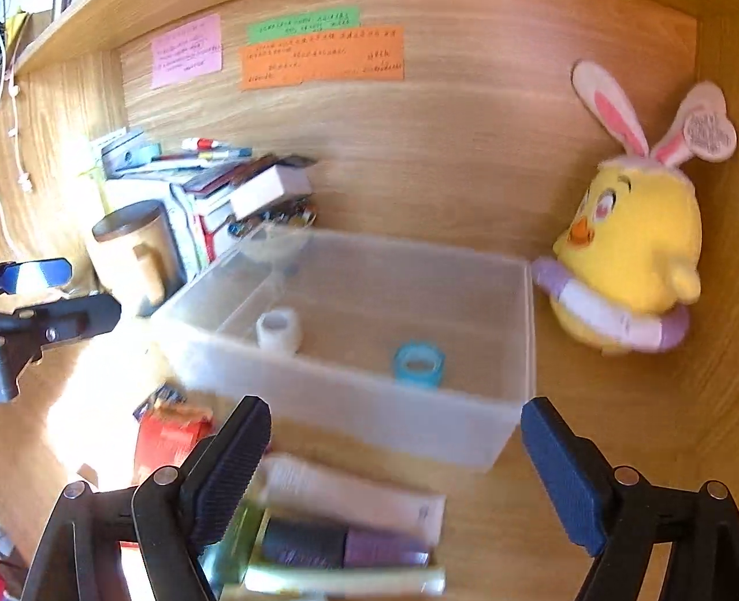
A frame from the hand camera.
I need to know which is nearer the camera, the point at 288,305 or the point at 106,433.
The point at 106,433.
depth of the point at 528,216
About 368 millimeters.
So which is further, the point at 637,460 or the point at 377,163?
The point at 377,163.
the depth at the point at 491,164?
About 351 millimeters.
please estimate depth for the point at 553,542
About 158 millimeters.
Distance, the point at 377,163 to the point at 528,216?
About 183 millimeters.
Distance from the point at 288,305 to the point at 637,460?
About 349 millimeters.
